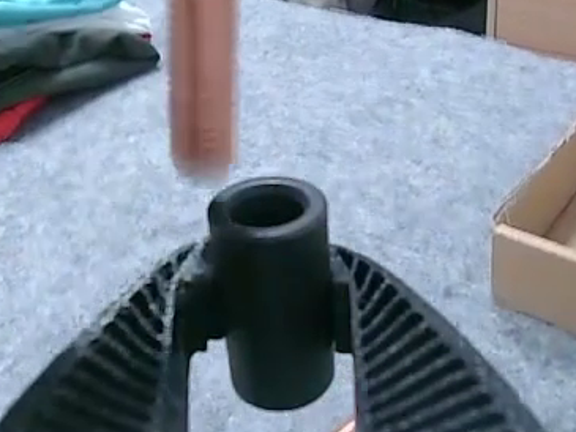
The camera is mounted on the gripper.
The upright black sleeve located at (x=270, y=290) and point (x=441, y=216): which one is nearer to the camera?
upright black sleeve located at (x=270, y=290)
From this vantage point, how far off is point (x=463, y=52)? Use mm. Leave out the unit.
504
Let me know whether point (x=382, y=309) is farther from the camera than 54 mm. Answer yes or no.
Yes
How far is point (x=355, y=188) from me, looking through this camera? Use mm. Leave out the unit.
391
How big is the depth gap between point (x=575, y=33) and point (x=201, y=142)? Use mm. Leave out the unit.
1155
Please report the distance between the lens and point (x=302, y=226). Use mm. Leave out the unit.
116
